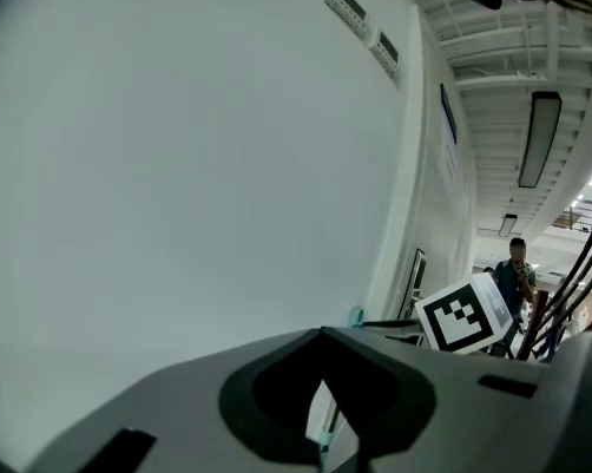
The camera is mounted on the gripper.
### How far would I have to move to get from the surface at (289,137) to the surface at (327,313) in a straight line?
21.7 cm

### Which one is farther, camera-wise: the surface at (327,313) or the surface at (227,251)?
The surface at (327,313)

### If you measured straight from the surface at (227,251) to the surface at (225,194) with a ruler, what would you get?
4.7 cm

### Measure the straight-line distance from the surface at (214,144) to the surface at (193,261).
9.2 cm

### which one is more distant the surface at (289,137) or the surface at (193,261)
The surface at (289,137)

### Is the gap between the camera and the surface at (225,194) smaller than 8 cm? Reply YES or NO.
NO

